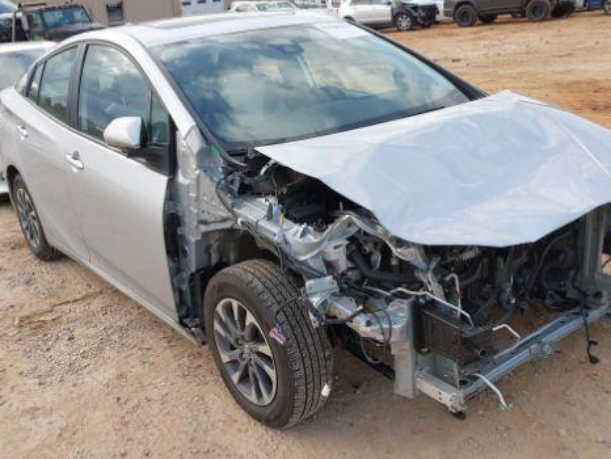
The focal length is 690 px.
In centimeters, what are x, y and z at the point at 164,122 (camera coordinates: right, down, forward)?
(-69, -52, 335)

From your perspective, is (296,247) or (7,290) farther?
(7,290)

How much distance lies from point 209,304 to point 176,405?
0.60 meters

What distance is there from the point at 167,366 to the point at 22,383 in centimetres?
80

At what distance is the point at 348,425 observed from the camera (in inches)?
124

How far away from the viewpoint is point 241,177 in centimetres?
305

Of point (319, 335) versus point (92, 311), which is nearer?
point (319, 335)

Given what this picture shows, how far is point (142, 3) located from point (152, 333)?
127 feet

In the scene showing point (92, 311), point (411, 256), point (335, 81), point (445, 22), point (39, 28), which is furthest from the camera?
point (445, 22)

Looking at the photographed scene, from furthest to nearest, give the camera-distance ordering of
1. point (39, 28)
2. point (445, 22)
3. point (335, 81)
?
point (445, 22)
point (39, 28)
point (335, 81)

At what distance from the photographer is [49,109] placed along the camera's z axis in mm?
4398

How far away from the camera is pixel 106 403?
11.4ft

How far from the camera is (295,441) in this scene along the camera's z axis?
3076 millimetres

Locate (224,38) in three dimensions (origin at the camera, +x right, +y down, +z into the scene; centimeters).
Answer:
(-45, -105, 382)

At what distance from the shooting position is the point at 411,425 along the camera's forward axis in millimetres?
3108

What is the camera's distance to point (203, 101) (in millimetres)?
3360

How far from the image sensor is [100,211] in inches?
149

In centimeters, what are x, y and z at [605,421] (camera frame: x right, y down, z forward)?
(131, 84, 302)

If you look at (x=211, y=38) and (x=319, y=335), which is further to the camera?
(x=211, y=38)

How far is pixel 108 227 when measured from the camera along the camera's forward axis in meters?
3.78

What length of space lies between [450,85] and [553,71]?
9689mm

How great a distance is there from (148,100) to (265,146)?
0.76 metres

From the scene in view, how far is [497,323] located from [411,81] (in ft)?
5.42
